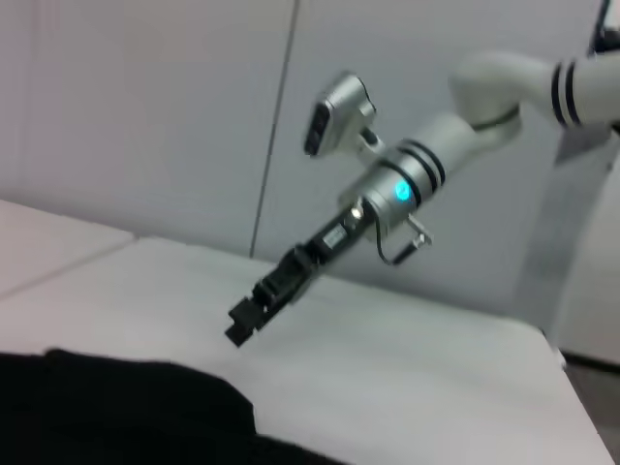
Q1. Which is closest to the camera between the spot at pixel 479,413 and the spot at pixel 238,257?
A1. spot at pixel 479,413

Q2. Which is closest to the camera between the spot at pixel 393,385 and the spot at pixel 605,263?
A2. spot at pixel 393,385

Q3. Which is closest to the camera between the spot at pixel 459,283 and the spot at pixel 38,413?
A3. spot at pixel 38,413

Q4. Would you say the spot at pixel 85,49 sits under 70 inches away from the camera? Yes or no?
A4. yes

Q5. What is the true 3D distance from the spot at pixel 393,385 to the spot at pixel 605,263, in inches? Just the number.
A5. 71.4

